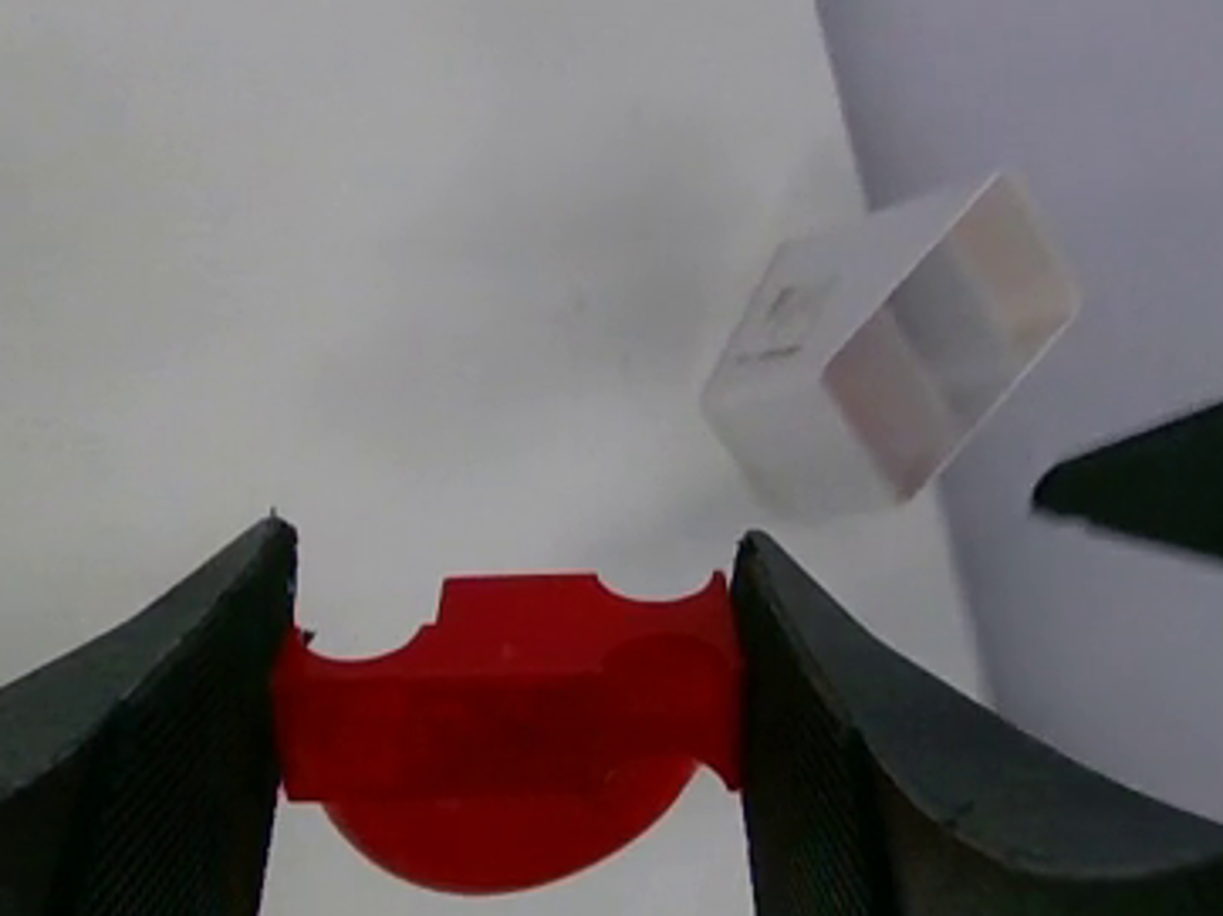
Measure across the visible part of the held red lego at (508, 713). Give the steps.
Real size ≈ 3.3 cm
Endpoints: (506, 575), (511, 890)
Apparent size = sqrt((511 - 506)^2 + (890 - 575)^2) = 315 px
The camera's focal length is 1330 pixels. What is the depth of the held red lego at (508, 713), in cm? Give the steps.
Distance from the camera = focal length * real size / apparent size = 1330 * 3.3 / 315 = 13.9 cm
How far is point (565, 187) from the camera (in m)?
0.62
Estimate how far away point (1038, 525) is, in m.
0.83
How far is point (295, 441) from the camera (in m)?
0.48
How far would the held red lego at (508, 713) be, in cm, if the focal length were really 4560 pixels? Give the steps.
Distance from the camera = focal length * real size / apparent size = 4560 * 3.3 / 315 = 47.8 cm
